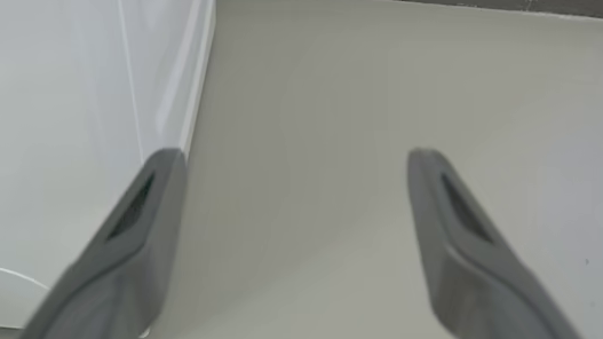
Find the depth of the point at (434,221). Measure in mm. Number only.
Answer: 98
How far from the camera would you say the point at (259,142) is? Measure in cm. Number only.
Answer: 68.5
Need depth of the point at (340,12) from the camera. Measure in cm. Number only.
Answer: 88.0
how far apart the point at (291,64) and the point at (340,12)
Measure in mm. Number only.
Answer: 158
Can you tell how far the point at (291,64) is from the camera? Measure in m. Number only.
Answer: 0.786
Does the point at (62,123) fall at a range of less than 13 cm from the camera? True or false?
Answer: False.
